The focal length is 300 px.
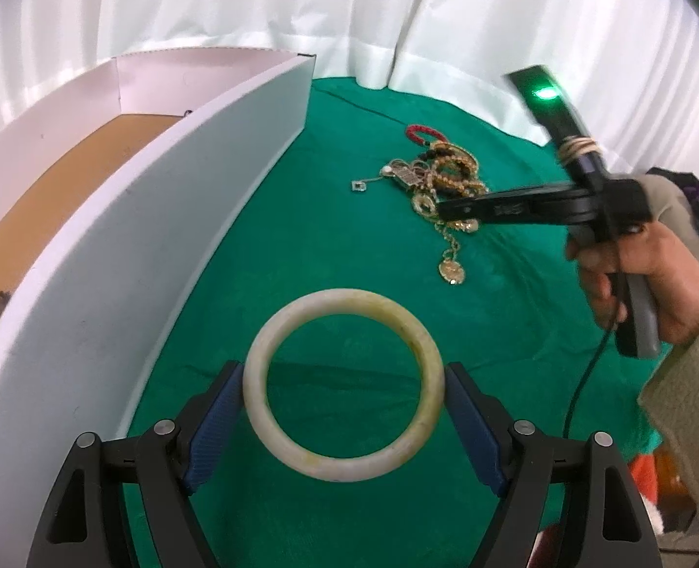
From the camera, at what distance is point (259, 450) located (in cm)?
13.4

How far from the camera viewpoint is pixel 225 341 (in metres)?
0.164

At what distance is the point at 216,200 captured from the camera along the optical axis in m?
0.182

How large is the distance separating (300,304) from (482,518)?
17.1cm

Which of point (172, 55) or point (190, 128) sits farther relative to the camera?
point (172, 55)

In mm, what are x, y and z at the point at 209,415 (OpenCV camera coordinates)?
(-40, 38, 74)

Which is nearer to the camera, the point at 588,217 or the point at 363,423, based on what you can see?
the point at 588,217

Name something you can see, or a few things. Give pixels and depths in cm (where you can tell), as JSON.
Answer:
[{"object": "green cloth", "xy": [346, 256], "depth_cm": 22.3}, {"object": "brown floor", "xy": [53, 197]}, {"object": "pale jade bangle", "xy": [343, 468]}, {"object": "white box", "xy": [160, 236], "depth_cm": 13.0}]

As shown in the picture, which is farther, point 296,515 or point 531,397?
point 531,397

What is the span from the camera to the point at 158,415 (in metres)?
0.128

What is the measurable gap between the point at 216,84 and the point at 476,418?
1.231 feet

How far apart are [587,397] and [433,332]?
17.5 centimetres

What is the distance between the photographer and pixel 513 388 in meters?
0.190

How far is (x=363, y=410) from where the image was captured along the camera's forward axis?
0.524 ft

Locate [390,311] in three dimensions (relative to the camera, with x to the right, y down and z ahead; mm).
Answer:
(17, 11, 120)

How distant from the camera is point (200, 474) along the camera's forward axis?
0.061 m

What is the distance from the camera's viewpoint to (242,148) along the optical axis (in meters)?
0.191

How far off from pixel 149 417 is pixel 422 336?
148 millimetres
